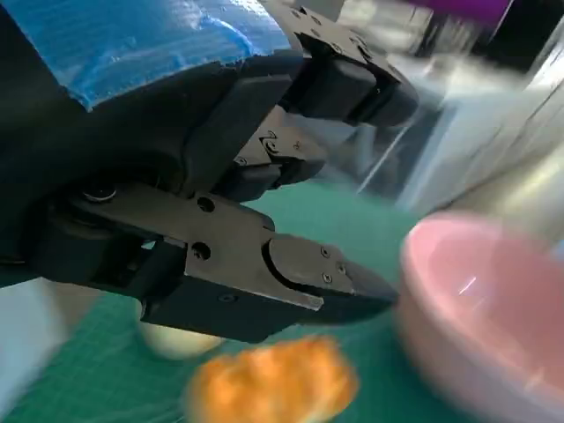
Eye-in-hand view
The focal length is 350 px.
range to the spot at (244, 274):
71 mm
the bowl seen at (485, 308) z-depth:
345 mm
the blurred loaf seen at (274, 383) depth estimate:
225 mm
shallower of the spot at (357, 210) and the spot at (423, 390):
the spot at (423, 390)
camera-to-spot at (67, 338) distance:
256 mm
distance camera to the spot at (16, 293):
273 mm
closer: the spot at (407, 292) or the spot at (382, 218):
the spot at (407, 292)
